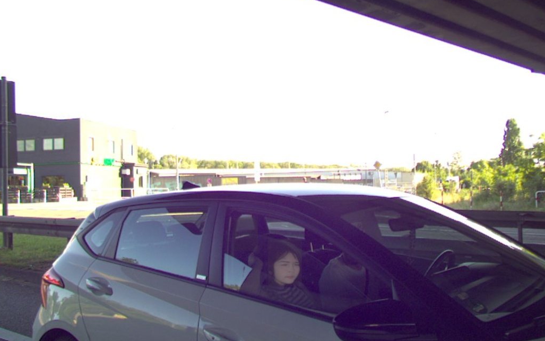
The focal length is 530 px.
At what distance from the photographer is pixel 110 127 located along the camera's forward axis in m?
52.1

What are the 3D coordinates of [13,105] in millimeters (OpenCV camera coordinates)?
(-5537, -1335, 11041)

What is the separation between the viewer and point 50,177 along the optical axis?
4778 centimetres

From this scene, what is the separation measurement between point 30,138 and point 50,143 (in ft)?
7.14

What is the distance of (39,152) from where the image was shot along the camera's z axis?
47884 millimetres

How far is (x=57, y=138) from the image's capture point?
4764cm

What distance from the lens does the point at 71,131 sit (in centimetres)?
4722

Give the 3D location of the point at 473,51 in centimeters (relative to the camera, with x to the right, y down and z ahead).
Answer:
(549, -316, 1483)

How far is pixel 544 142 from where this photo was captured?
50.4 m

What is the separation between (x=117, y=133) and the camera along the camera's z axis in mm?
53162

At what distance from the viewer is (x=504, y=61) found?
16.1 meters

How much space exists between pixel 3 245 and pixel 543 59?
16718 mm

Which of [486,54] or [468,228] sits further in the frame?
[486,54]

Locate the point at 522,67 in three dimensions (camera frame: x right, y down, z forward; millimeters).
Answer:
(7804, -3136, 16999)

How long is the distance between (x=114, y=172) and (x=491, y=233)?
5242 cm

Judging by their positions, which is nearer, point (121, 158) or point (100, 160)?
point (100, 160)

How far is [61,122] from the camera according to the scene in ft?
156

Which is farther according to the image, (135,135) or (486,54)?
(135,135)

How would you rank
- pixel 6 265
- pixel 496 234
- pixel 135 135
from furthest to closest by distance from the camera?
pixel 135 135
pixel 6 265
pixel 496 234

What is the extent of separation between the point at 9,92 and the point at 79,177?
38.0 meters

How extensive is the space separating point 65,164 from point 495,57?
133ft

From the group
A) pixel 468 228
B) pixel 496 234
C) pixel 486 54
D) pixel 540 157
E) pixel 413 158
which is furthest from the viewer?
pixel 540 157

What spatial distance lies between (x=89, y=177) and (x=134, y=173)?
21.6ft
